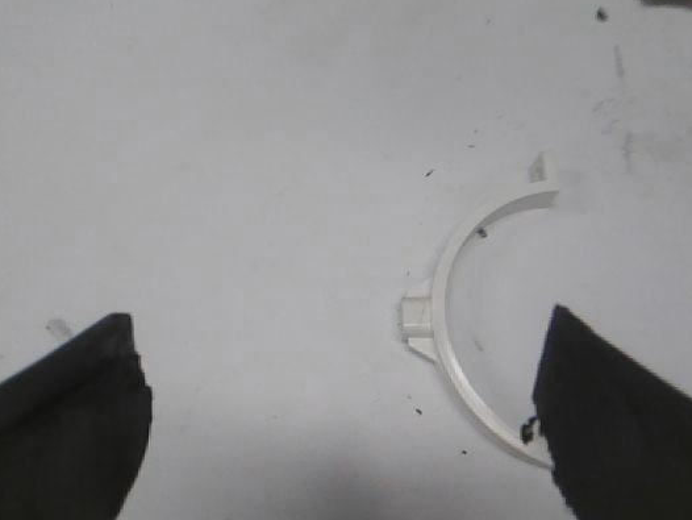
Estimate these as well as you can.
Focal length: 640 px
<question>Guess how far the spot at (471,470) is from the lens. A rough figure will do. Use a full sentence.</question>
<answer>The spot at (471,470) is at a depth of 27 centimetres.</answer>
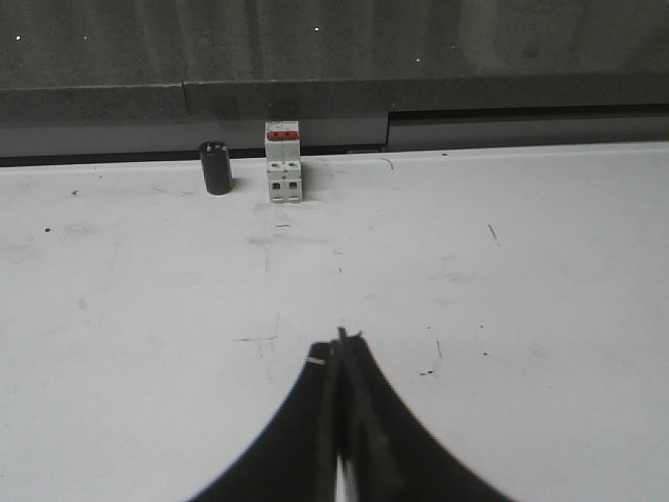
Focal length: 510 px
<question>Guess how far the spot at (413,165) is from the lens. A rough figure will do. Use a full sentence.</question>
<answer>The spot at (413,165) is at a depth of 61 centimetres.</answer>
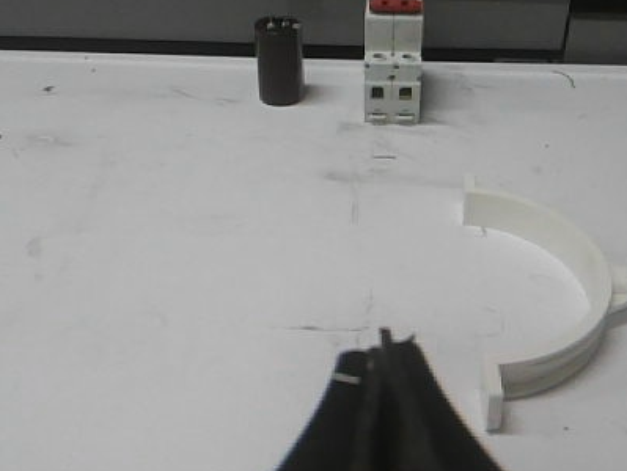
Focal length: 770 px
<question>Guess how far the spot at (175,46) is from the lens. A rough figure will do. Use a full sentence.</question>
<answer>The spot at (175,46) is at a depth of 58 centimetres.</answer>
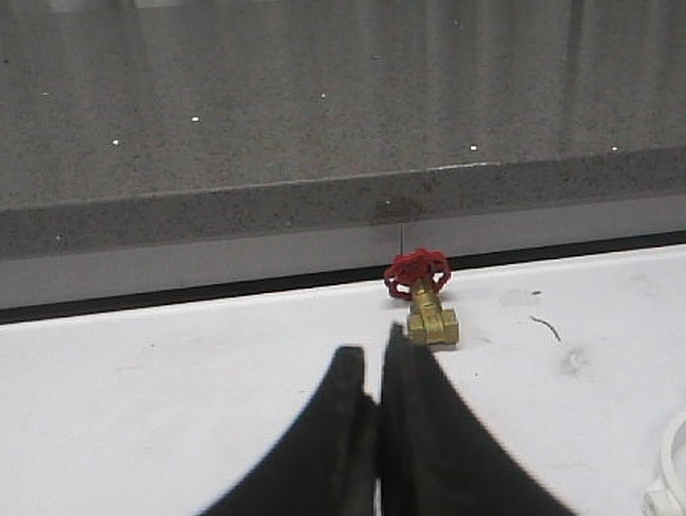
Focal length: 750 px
<question>Guess how far the spot at (683,495) is from the lens. A rough figure will do. Use a full sentence.</question>
<answer>The spot at (683,495) is at a depth of 39 centimetres.</answer>
